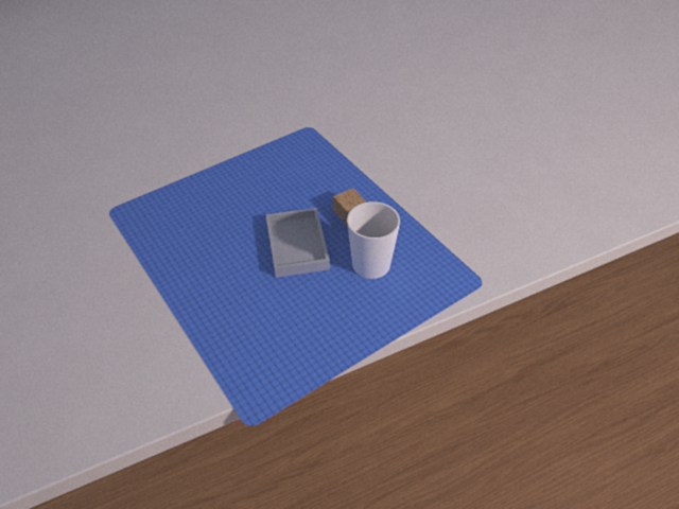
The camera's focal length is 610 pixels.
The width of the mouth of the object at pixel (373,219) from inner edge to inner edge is 0.061 metres.
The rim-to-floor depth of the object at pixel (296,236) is 0.013 metres.
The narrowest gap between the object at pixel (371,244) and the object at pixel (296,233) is 0.029 metres.
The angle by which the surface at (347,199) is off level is 1°.
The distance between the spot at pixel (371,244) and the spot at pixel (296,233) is 0.147 metres.
